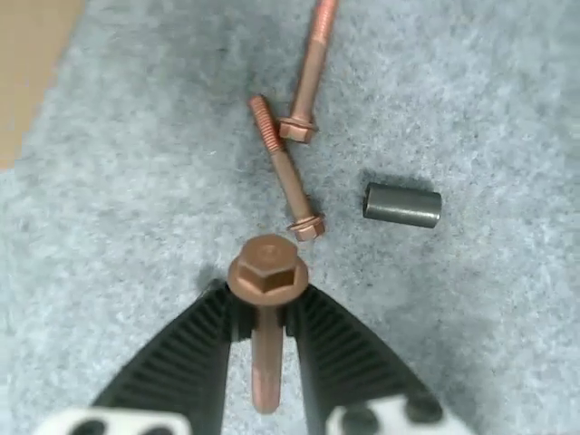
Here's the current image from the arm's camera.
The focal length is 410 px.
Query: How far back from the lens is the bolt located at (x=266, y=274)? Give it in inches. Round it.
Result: Around 4 inches
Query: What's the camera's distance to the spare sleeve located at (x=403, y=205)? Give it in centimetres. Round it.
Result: Around 18 centimetres
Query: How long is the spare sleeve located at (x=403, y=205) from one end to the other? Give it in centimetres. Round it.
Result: Around 3 centimetres
